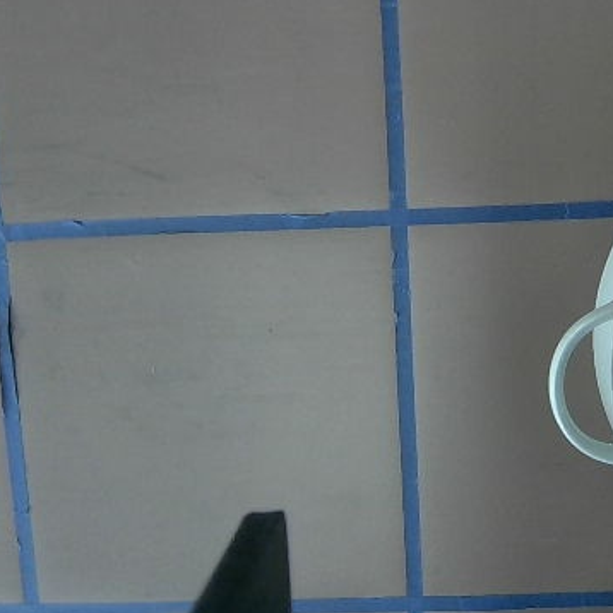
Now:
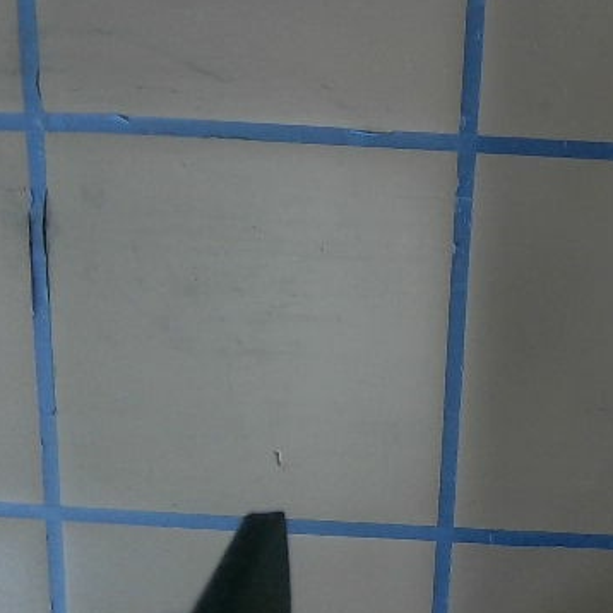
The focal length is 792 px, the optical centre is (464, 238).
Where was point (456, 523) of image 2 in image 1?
[425, 591]
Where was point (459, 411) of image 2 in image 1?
[417, 478]
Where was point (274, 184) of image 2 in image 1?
[221, 271]
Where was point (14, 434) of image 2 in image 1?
out of view
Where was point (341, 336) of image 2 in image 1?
[296, 413]
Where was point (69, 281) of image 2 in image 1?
[36, 381]
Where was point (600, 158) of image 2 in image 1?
[525, 220]
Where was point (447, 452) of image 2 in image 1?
[410, 520]
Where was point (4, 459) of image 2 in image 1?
out of view
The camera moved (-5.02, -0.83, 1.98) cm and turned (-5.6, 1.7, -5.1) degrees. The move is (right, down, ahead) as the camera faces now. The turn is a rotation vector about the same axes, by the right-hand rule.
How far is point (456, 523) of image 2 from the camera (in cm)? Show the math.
In image 1: (425, 591)
Lens distortion: small
Corrected for the turn = (425, 591) rotated by (5.6, -1.7, 5.1) degrees = (376, 497)
Shift in x = 376 - 456 = -80 px
Pixels from centre = 376 - 464 = -88 px
Depth = (focal length * move right - pixels from centre * move ahead) / shift = (792 * (-5.02) - (-88) * 1.98) / (-80) = (-3975.84 - (-174.24)) / (-80) = -3801.6 / (-80) = 47.5 cm
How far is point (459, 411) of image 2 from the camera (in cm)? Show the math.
In image 1: (417, 478)
Lens distortion: small
Corrected for the turn = (417, 478) rotated by (5.6, -1.7, 5.1) degrees = (377, 390)
Shift in x = 377 - 459 = -82 px
Pixels from centre = 377 - 464 = -87 px
Depth = (focal length * move right - pixels from centre * move ahead) / shift = (792 * (-5.02) - (-87) * 1.98) / (-82) = (-3975.84 - (-172.26)) / (-82) = -3803.58 / (-82) = 46.4 cm
